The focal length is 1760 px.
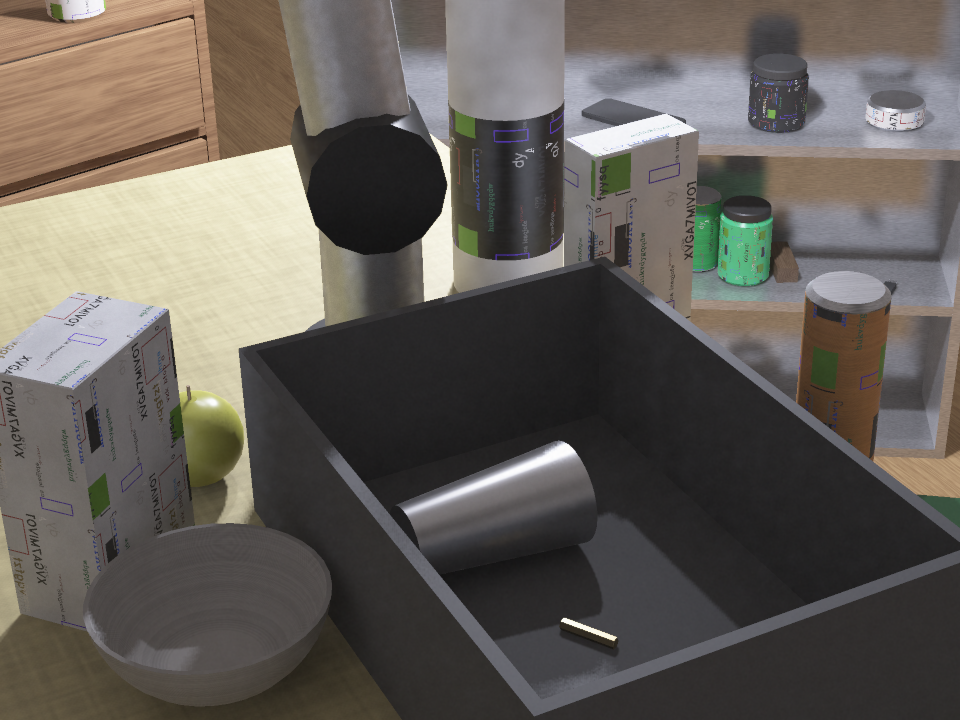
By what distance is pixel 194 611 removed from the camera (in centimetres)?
102.9

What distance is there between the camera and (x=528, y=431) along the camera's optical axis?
1202mm

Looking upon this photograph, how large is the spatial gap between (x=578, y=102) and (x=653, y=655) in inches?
70.43

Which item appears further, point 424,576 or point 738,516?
point 738,516

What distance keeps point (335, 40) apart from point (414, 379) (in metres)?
0.22

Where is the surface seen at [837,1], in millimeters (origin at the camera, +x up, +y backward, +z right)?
(530, -2594, 528)

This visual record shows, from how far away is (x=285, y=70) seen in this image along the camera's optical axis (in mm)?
4331

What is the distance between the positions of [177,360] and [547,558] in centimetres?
37.2

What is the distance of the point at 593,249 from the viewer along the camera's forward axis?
121.3 centimetres

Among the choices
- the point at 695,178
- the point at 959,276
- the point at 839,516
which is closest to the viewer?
the point at 839,516

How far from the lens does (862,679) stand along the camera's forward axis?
0.88m

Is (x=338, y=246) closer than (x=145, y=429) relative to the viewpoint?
No

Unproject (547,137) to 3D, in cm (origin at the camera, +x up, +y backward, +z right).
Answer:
(16.6, -131.4, 5.1)

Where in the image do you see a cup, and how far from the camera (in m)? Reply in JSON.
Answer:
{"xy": [504, 511], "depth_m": 1.036}

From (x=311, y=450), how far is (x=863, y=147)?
170.1 centimetres

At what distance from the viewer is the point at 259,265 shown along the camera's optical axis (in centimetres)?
144.2

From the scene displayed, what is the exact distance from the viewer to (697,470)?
3.658 feet

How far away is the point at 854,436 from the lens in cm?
112.4
